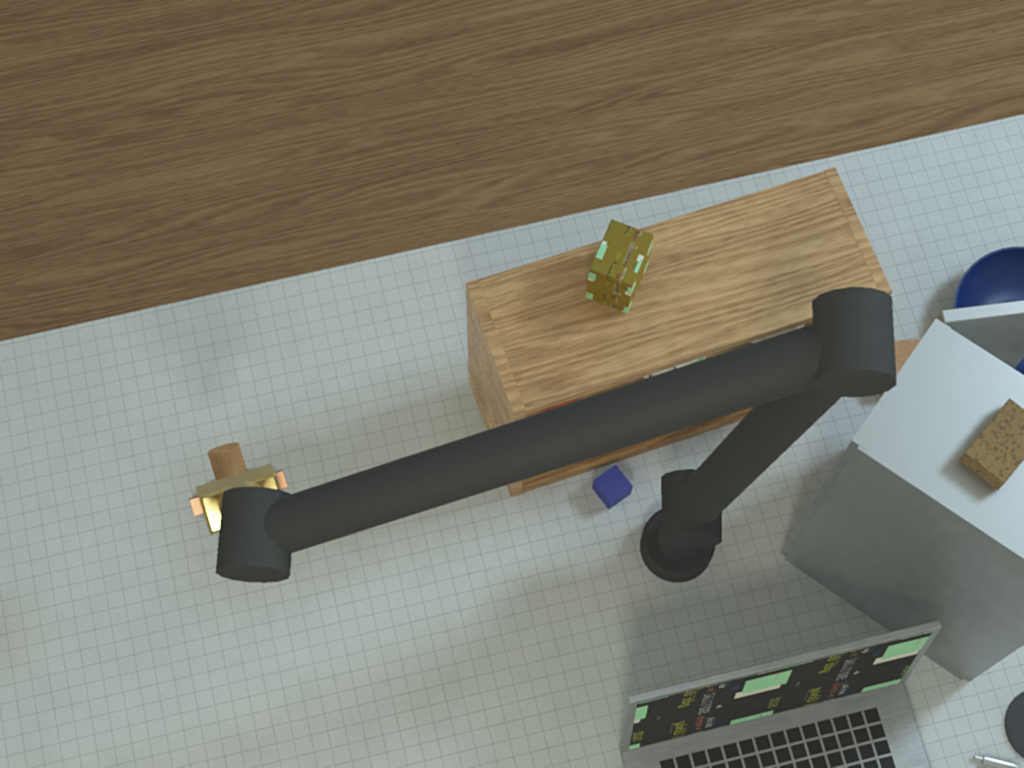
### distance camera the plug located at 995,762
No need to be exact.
2.0 meters.

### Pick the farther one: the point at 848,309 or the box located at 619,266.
The box located at 619,266.

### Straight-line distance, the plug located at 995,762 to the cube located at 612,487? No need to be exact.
0.5 meters.

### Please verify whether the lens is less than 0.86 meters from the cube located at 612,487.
No.

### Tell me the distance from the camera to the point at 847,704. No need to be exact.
2.0 meters.

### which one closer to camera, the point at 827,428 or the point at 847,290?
The point at 847,290.

